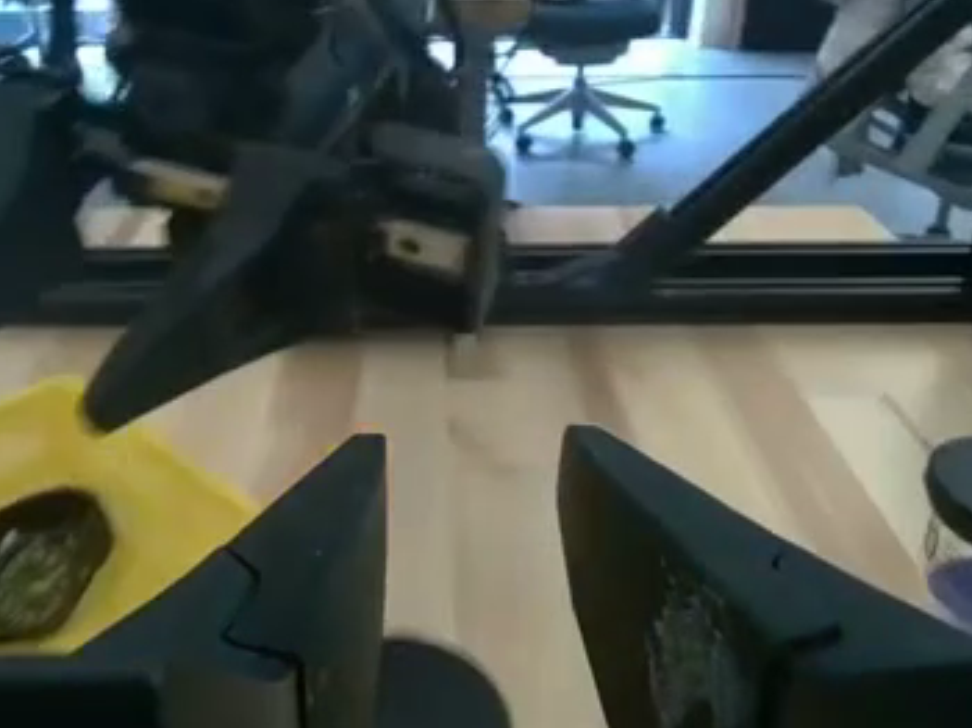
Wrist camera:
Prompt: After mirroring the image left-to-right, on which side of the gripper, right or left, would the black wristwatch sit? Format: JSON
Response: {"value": "right"}

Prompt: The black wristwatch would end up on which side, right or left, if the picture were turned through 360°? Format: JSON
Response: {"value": "left"}

